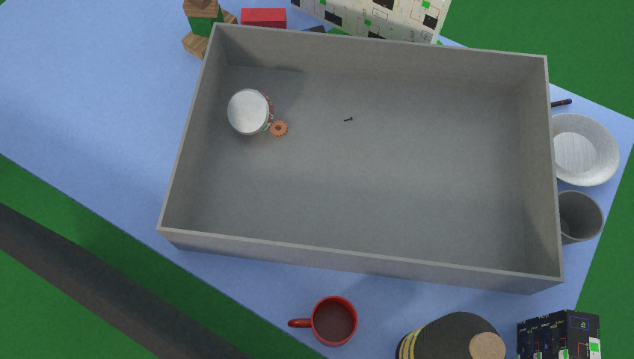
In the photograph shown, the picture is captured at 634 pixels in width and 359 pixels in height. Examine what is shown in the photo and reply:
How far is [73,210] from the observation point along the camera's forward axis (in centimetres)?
181.2

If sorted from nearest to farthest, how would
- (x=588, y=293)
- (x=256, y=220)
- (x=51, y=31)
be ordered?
(x=256, y=220) < (x=51, y=31) < (x=588, y=293)

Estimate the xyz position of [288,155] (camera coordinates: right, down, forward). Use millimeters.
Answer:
(-53, -46, 867)

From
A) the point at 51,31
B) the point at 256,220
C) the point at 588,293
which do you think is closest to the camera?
the point at 256,220

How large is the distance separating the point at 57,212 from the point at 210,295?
0.71 meters

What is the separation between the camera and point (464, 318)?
0.51 m

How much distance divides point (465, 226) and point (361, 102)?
31.0 centimetres

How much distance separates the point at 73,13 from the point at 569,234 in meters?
1.10

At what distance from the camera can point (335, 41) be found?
84.2 cm

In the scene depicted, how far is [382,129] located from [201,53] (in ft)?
1.30

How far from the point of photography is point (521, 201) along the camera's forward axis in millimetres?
827

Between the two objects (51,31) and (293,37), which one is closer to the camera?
(293,37)

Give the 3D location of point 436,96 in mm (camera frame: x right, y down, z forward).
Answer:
(238, -165, 916)

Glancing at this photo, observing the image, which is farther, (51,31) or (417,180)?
(51,31)

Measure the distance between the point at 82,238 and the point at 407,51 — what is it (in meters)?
1.49

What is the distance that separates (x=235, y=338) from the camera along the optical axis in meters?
1.62

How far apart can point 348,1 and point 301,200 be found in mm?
402

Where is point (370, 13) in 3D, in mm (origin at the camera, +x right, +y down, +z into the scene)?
(104, -322, 894)

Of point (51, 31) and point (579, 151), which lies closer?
point (579, 151)

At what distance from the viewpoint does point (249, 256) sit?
2.544 ft

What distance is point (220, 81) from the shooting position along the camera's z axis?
909 millimetres

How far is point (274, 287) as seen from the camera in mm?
773

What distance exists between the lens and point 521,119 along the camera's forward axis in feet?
2.89
